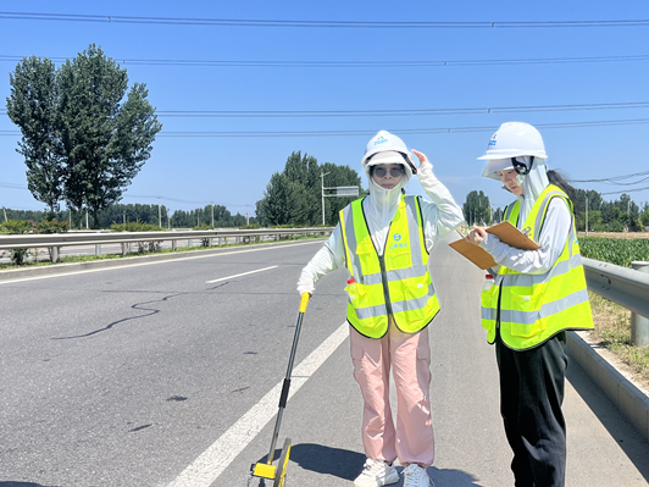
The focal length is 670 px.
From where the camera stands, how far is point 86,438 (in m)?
4.55

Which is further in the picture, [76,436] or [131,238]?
[131,238]

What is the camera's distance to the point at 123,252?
22090mm

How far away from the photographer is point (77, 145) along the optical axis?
43143mm

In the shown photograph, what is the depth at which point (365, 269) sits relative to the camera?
146 inches

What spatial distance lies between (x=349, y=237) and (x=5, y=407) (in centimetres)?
323

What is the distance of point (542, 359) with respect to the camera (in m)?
3.10

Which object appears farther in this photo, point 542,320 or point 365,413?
point 365,413

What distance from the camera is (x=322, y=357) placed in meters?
7.14

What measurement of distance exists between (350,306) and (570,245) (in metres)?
1.25

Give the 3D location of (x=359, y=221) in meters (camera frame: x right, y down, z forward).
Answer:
(0.20, -0.12, 3.77)

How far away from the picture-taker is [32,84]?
4316 centimetres

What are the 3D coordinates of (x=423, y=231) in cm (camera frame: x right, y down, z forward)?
(55, -7, 369)

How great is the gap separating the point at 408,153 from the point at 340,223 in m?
0.63

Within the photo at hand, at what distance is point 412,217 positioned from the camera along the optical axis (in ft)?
12.1

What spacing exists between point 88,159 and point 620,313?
40294 millimetres

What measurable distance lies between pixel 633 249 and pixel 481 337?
15055 millimetres

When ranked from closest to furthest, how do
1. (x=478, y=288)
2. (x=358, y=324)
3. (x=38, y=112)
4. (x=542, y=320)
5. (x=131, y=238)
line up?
(x=542, y=320)
(x=358, y=324)
(x=478, y=288)
(x=131, y=238)
(x=38, y=112)

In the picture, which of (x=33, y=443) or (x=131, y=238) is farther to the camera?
(x=131, y=238)

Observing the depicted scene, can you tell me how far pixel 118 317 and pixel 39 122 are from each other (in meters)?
38.1

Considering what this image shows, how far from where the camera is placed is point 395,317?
11.9 ft

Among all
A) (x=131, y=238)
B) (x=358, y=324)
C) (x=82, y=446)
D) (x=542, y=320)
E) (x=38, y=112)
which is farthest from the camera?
(x=38, y=112)

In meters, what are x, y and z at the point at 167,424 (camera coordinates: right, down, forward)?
(-1.10, 1.28, 4.84)
